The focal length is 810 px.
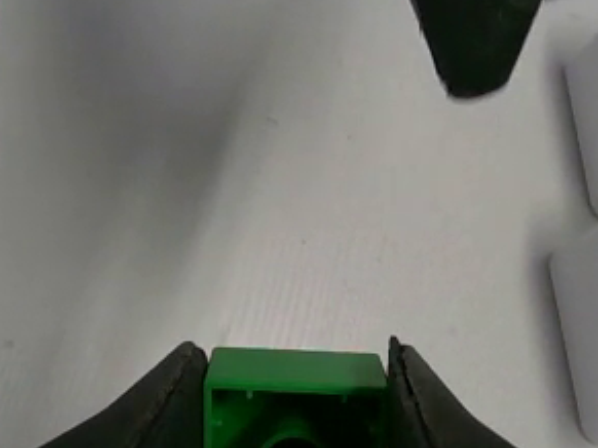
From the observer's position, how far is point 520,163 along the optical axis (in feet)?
1.289

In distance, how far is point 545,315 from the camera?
0.365 metres

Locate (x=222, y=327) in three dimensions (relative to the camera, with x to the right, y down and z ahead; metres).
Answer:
(-0.030, 0.042, 0.321)

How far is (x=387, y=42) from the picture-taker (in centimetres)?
39.7

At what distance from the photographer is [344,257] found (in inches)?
13.67

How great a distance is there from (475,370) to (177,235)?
0.459ft

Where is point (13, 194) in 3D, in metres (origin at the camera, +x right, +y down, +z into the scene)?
(-0.111, -0.011, 0.318)

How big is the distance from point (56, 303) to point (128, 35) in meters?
0.124

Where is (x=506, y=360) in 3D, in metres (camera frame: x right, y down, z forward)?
(0.092, 0.061, 0.351)

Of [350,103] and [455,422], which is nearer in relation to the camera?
[455,422]

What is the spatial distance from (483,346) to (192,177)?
0.479 feet

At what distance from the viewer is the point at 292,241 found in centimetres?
34.3

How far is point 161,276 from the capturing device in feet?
1.056

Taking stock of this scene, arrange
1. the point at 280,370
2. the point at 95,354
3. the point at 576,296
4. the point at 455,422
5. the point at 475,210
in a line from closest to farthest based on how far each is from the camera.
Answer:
the point at 455,422
the point at 280,370
the point at 95,354
the point at 576,296
the point at 475,210

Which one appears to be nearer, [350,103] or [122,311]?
[122,311]

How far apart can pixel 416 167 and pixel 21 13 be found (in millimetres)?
184

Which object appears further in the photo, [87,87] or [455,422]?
[87,87]

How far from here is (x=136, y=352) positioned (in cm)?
30.8

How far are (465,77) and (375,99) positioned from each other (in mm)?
213

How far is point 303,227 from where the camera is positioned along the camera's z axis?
0.347 meters

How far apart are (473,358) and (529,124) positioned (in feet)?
0.422

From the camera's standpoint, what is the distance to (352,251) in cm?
34.9

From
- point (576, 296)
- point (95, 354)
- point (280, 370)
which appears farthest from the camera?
point (576, 296)
